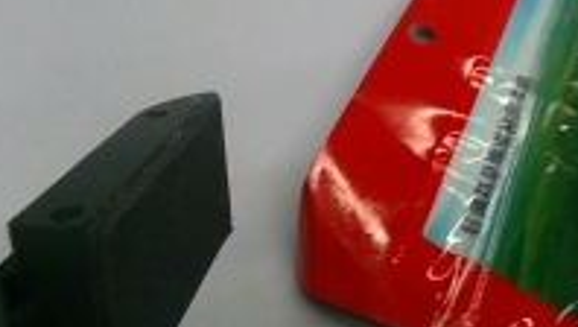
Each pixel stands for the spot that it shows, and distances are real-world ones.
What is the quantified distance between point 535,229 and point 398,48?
2.37 inches

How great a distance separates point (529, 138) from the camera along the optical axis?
0.16 meters

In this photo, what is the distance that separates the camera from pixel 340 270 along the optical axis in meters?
0.14

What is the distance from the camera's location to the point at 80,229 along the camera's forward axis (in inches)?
2.62

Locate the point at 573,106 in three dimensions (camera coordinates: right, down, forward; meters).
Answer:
(0.078, -0.015, 0.163)

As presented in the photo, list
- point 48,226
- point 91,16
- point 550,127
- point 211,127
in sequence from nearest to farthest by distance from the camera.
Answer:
point 48,226 → point 211,127 → point 550,127 → point 91,16

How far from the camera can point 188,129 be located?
88 millimetres

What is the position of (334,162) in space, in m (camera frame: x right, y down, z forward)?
(0.011, 0.000, 0.145)

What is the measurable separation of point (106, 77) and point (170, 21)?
2.4cm

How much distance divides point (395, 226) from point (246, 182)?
3.7cm

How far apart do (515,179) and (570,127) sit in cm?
2.6

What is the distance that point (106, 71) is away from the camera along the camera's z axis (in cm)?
16.9

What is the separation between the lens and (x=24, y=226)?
6.8 centimetres

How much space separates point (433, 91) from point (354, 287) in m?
0.06

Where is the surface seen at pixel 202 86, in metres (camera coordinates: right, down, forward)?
(-0.021, -0.020, 0.168)

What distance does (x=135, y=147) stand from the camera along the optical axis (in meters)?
0.08

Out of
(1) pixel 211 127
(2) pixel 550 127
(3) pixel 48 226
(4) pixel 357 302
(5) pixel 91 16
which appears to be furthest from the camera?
(5) pixel 91 16

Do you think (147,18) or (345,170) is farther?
(147,18)

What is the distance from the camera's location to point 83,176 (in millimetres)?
76

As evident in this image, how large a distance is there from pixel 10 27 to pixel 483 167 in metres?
0.13

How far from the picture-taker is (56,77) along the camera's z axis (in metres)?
0.17

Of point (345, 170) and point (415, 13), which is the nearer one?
point (345, 170)

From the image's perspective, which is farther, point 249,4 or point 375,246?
point 249,4
